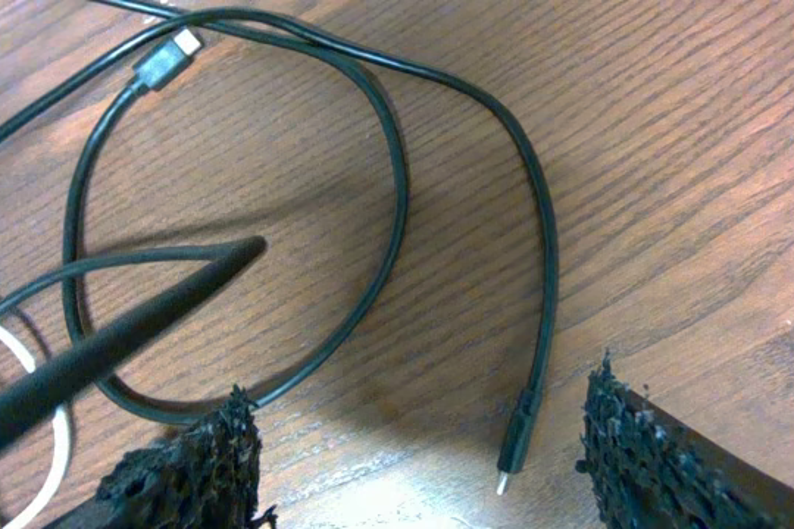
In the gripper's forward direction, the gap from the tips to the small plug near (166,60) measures 13 cm.
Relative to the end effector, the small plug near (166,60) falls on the left.
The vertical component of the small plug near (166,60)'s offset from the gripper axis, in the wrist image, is 7 cm up.
